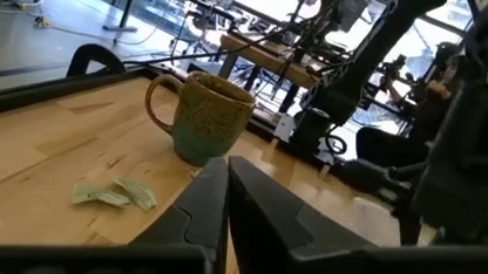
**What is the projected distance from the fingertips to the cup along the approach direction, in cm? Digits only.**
37.3

